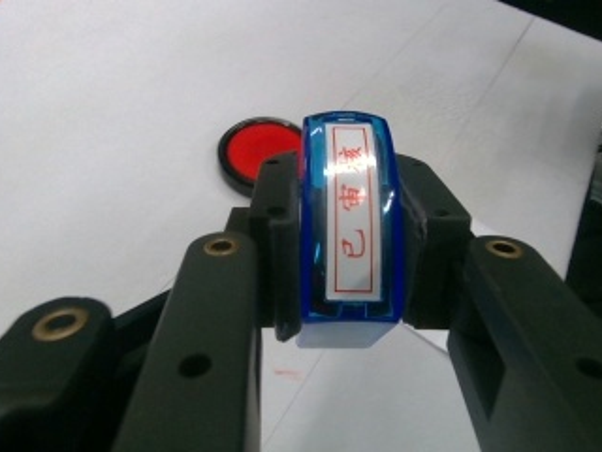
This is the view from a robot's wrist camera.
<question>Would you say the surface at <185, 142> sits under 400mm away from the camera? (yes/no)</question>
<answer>yes</answer>
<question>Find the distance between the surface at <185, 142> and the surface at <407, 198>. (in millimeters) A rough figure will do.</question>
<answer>Looks like 228mm.</answer>
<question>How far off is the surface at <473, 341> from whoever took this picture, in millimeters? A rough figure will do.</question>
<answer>Looks like 80mm.</answer>
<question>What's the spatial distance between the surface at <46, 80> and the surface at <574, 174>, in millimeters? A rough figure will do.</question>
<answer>I get 421mm.</answer>
